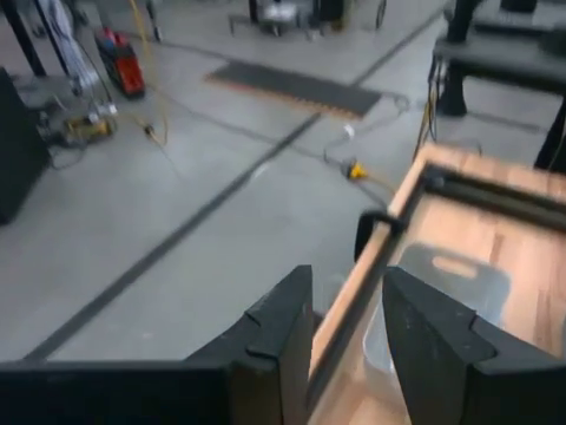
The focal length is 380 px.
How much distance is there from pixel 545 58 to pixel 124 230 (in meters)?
1.811

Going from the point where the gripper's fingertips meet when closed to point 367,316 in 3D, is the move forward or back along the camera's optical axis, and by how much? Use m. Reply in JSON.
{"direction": "forward", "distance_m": 0.399}

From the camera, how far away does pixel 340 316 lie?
0.504 meters

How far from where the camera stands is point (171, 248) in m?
1.815

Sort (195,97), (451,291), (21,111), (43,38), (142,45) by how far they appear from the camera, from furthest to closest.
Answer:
(142,45) > (43,38) > (195,97) > (21,111) > (451,291)

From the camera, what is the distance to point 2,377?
0.037 metres

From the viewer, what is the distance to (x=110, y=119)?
2755 millimetres

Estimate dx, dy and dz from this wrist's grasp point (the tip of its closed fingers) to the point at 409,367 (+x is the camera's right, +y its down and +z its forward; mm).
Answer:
(9, 14, -27)

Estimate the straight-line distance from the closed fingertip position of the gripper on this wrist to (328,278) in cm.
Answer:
154.8

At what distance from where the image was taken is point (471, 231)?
0.627 metres

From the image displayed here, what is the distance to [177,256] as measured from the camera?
1.773 meters

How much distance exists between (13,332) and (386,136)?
2167 mm

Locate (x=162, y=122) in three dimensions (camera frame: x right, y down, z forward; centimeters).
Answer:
(-83.3, -62.6, 272.8)

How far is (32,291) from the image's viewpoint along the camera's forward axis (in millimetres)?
1668

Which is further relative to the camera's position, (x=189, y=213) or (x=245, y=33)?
(x=245, y=33)

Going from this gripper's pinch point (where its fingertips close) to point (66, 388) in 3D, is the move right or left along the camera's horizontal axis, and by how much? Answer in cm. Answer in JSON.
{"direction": "left", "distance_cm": 3.9}

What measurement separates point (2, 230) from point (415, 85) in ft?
9.474

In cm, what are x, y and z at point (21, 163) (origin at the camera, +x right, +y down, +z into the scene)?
(-138.0, -25.9, 213.2)

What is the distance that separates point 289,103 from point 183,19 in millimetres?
2437

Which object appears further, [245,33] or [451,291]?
[245,33]

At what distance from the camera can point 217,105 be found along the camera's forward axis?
2.887 m

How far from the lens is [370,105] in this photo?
2798 mm

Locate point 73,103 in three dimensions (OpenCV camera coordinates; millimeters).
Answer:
(-1508, -789, 2886)

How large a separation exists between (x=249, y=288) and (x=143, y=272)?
1.578 feet

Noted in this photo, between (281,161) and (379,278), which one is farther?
(281,161)

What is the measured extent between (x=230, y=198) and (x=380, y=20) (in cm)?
322.1

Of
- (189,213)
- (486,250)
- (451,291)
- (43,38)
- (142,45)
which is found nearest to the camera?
(451,291)
